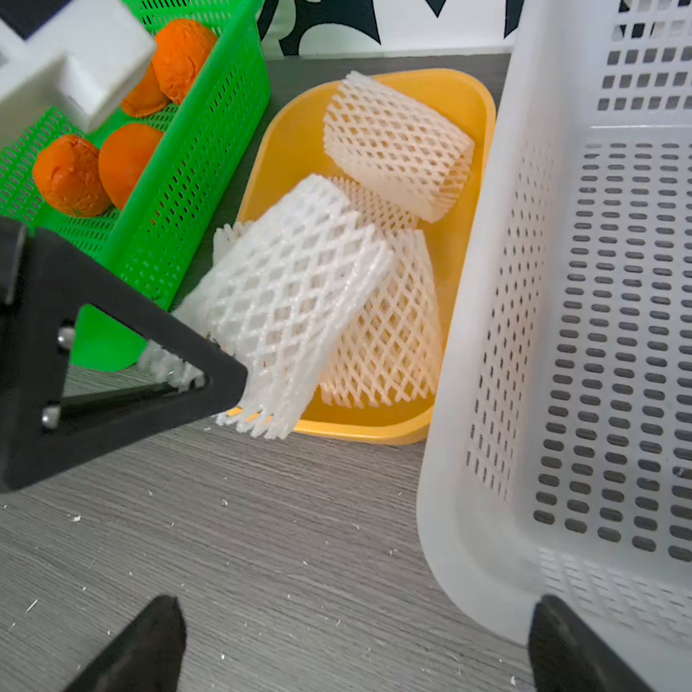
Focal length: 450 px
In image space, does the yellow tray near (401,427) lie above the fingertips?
yes

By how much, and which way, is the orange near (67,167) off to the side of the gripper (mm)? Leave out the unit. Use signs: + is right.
-262

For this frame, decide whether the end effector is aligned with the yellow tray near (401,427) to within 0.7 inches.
no

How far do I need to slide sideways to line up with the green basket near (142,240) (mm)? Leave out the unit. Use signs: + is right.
-156

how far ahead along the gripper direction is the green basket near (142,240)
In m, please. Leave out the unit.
0.253

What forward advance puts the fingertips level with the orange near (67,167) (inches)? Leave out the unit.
14.1

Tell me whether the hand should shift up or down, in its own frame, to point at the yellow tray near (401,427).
down

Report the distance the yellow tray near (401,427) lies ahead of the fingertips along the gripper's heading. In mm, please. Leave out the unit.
122

